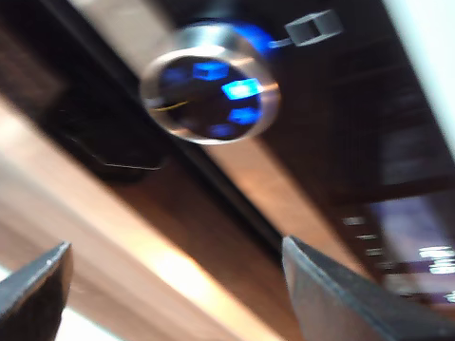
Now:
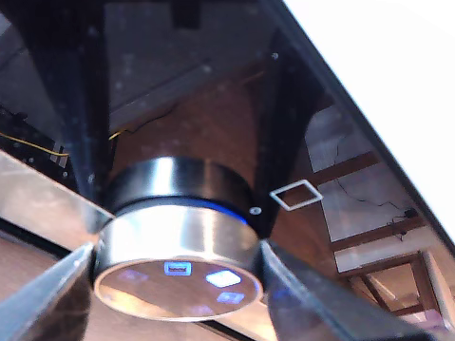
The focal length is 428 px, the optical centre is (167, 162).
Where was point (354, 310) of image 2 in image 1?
on the gripper
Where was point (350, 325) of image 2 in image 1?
on the gripper
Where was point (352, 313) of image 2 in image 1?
on the gripper
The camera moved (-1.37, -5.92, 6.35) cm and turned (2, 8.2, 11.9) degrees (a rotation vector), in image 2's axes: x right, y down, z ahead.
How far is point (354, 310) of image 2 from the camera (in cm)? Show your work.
Same point in image 1: it moves with the camera, so can't triangulate
Depth by eye ≈ 8.7 cm
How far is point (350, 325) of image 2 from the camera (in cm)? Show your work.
Same point in image 1: it moves with the camera, so can't triangulate
Depth by eye ≈ 8.2 cm
